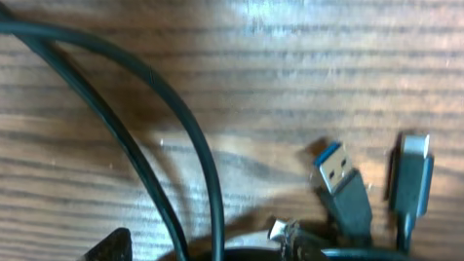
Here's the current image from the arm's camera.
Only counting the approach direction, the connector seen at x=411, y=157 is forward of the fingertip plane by 1.0 inches.
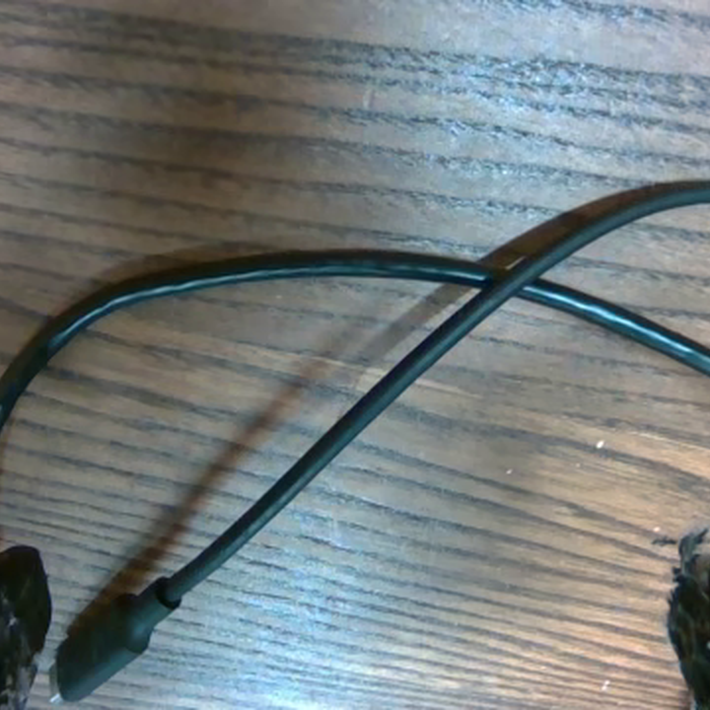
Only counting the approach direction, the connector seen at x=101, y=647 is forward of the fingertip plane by 0.8 inches.
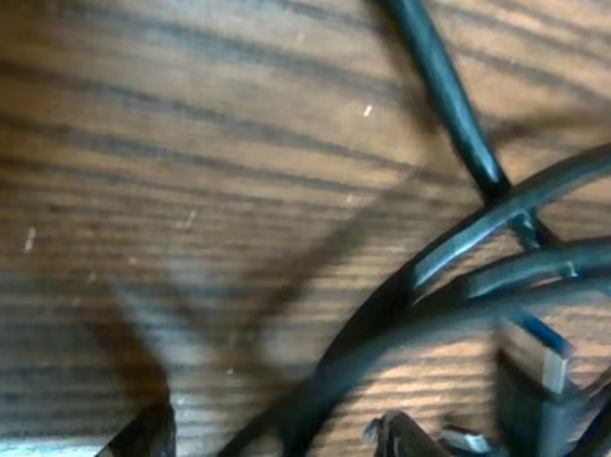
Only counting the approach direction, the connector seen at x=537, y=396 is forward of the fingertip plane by 1.2 inches.
